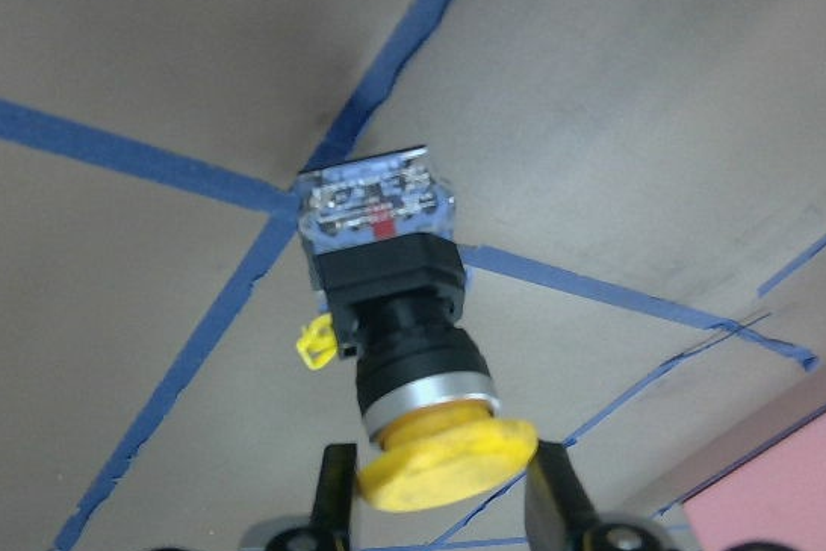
Question: How do I reposition the tool tip sideways and up or down so it's aimed at the button seen at (391, 282)?
Answer: left 12 mm and up 44 mm

Question: From where this photo was taken, how far away is the button seen at (391, 282)?
Answer: around 148 mm

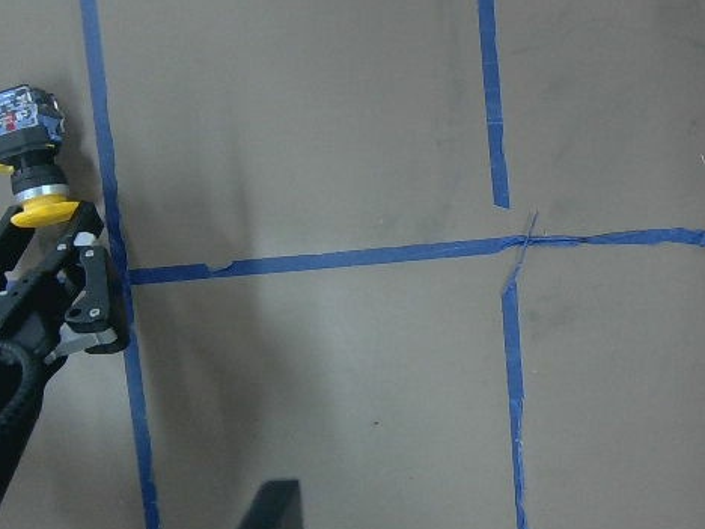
Question: How do I reposition the tool tip sideways and up or down so it's aimed at the button seen at (18, 140)?
Answer: left 268 mm and up 90 mm

Question: From where this photo was taken, how far away is the button seen at (18, 140)?
Answer: around 403 mm

